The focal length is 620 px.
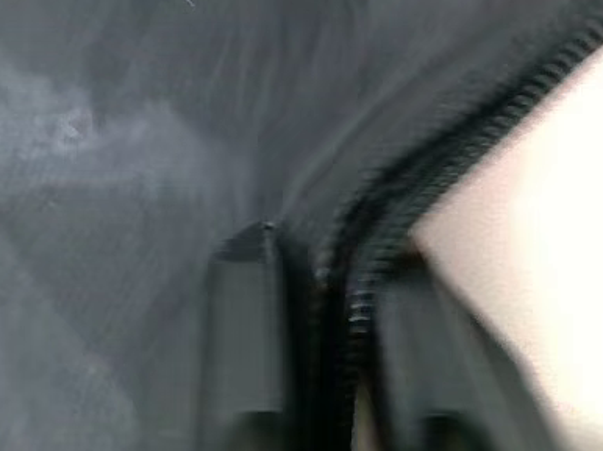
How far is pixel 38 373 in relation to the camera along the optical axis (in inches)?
4.10

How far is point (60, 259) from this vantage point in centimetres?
11.1

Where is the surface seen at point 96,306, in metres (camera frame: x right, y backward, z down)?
(-0.035, -0.105, 0.014)

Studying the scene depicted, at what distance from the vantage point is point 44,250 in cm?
11.2

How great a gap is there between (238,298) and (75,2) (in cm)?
8.7

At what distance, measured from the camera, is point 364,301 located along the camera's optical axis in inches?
2.78

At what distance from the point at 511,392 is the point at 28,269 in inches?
3.39

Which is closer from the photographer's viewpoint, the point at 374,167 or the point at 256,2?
the point at 374,167

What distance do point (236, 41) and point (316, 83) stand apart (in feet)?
0.063

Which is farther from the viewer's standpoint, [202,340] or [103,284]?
[103,284]

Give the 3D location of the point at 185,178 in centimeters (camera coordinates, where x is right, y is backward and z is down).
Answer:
(-2.1, -10.8, -0.8)

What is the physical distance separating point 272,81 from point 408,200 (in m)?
0.042

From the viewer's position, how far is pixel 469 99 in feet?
0.268

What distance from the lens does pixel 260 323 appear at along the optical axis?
67 millimetres

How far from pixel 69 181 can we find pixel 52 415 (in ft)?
0.140

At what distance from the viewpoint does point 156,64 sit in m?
0.116

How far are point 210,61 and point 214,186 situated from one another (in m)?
0.025

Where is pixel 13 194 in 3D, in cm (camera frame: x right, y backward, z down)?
(-5.7, -11.8, -0.6)

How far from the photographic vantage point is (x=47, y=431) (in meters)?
0.100

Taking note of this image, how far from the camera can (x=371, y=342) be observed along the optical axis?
0.228ft

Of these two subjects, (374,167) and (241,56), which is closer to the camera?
(374,167)
